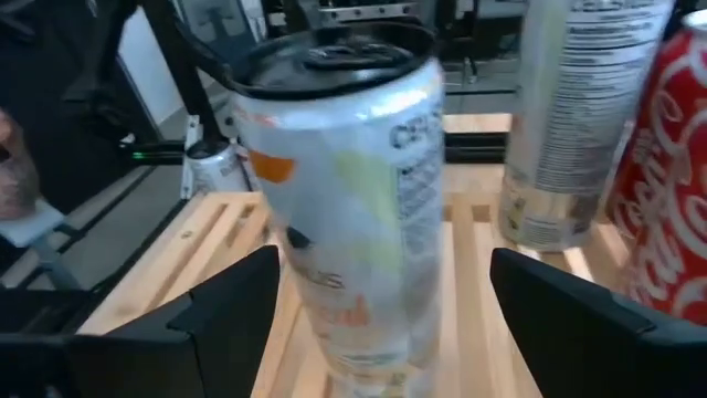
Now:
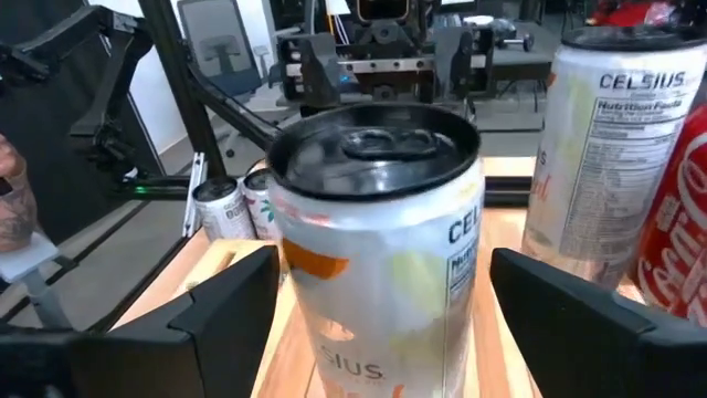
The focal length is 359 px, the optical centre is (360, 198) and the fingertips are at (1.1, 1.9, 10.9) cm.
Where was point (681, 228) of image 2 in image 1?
[653, 160]
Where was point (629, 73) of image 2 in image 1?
out of view
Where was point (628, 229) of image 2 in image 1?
[600, 160]
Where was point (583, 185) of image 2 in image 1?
[555, 116]
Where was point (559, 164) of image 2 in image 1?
[532, 95]
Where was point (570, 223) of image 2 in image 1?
[544, 156]
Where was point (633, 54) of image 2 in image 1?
out of view
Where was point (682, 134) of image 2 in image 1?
[655, 62]
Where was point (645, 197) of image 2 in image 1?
[616, 126]
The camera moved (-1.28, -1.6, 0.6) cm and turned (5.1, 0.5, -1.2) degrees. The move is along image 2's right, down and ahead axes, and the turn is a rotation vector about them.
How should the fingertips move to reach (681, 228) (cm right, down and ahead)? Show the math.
Match in image 1: (653, 160)
Lens distortion: small
Corrected for the turn = (653, 160) rotated by (-5.1, -0.5, 1.2) degrees = (647, 198)
Disparity in x = 647 - 681 = -34 px
Pixels from centre = 647 - 360 = 287 px
Depth = (focal length × move right - pixels from centre × move ahead) / disparity = (359 × (-1.28) - 287 × 0.6) / (-34) = (-459.52 - 172.2) / (-34) = -631.72 / (-34) = 18.6 cm
Right of the camera ≈ 16.8 cm
Down from the camera ≈ 1.5 cm
Offset = (right, down, depth) - fingertips = (16.8, 1.5, 18.6) - (1.1, 1.9, 10.9) = (15.7, -0.4, 7.7) cm
Between the fingers? no
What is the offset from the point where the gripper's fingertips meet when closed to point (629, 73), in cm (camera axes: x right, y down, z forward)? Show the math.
Match in image 1: out of view, so can't triangulate
Depth by eye ≈ 14.1 cm
Right of the camera ≈ 10.7 cm
Down from the camera ≈ -5.0 cm
Offset = (right, down, depth) - fingertips = (10.7, -5.0, 14.1) - (1.1, 1.9, 10.9) = (9.6, -6.9, 3.2) cm
Between the fingers? no
